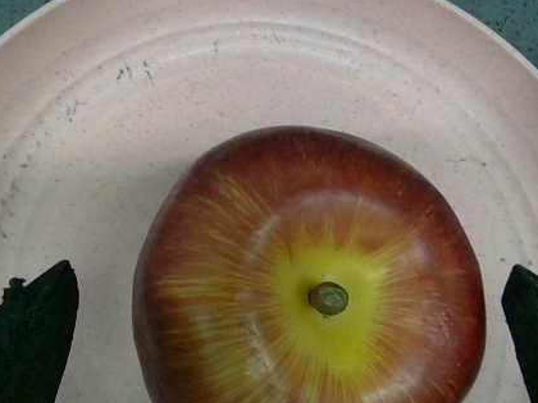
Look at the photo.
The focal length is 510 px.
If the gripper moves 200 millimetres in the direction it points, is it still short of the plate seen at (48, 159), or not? No
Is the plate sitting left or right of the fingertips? Left
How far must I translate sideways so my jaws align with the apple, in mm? 2 millimetres right
